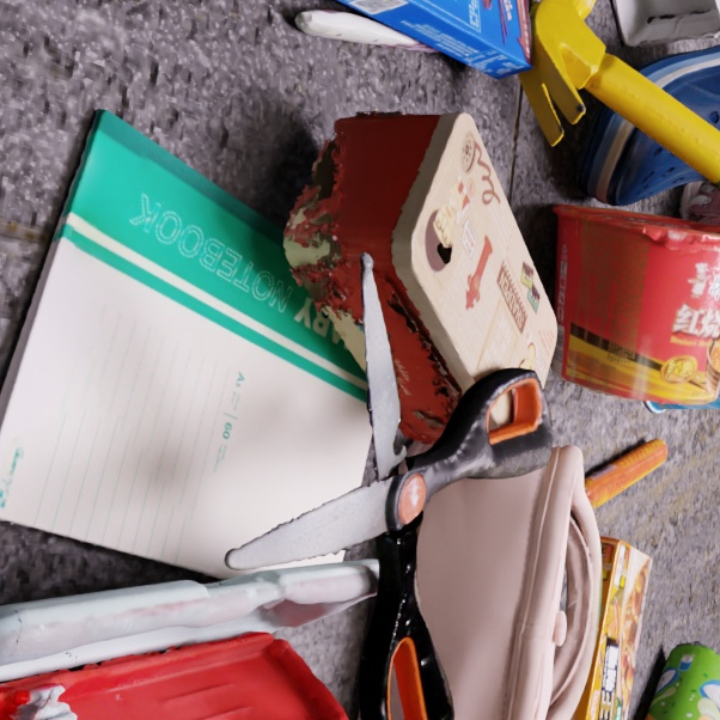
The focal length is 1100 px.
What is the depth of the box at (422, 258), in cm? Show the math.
Edges: (338, 120), (458, 401)
Actual size ≈ 14.2 cm
Apparent size = sqrt((458 - 338)^2 + (401 - 120)^2) = 306 px
Depth = focal length * actual size / apparent size = 1100 * 14.2 / 306 = 51.0 cm
